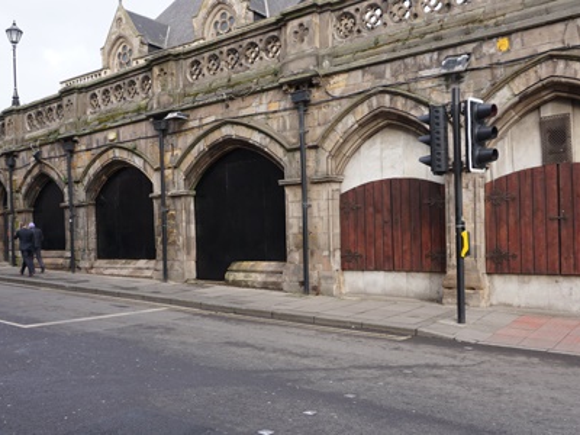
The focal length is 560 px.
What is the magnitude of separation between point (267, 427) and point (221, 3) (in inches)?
1426

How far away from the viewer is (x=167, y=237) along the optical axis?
13.9 m

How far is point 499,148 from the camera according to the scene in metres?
9.63

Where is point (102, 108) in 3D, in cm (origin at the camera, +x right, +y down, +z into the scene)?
(-552, -322, 1596)

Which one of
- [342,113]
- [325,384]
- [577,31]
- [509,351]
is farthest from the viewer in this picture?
[342,113]

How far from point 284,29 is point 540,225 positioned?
624 centimetres

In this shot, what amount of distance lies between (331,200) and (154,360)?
5793 mm

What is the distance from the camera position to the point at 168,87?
45.8 feet

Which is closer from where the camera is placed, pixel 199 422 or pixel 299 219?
pixel 199 422

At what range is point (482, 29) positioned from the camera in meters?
9.33

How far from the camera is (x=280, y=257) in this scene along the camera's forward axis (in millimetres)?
12312

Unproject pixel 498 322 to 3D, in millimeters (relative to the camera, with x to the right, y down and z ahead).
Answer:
(3015, 1532, 8375)

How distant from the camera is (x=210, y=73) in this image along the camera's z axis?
524 inches

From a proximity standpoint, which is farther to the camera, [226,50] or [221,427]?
[226,50]

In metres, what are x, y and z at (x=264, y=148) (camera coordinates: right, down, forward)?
(-0.55, -1.48, 11.92)

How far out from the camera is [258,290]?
11969mm

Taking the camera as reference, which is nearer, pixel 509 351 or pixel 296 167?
pixel 509 351

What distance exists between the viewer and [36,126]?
1815cm

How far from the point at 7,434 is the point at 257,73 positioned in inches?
380

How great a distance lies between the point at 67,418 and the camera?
4376 mm

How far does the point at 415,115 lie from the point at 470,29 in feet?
5.25

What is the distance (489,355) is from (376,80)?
18.3 ft

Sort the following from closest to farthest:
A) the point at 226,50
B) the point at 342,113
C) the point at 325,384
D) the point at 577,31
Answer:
the point at 325,384 < the point at 577,31 < the point at 342,113 < the point at 226,50
